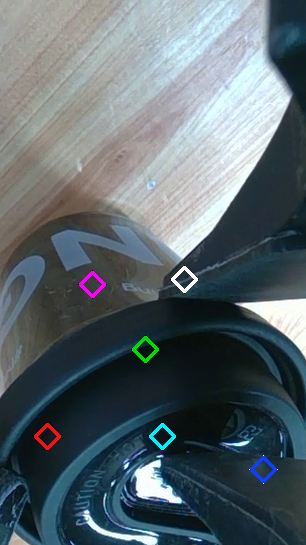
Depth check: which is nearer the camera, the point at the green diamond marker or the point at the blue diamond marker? The point at the blue diamond marker is nearer.
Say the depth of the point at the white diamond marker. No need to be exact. Approximately 12 cm.
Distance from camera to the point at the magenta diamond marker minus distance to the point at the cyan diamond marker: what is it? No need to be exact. By about 3 cm.
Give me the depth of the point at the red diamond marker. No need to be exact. 13 cm.
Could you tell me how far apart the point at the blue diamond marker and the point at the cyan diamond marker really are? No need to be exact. Roughly 3 cm.
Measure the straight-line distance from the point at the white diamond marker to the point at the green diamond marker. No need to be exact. It comes to 2 cm.
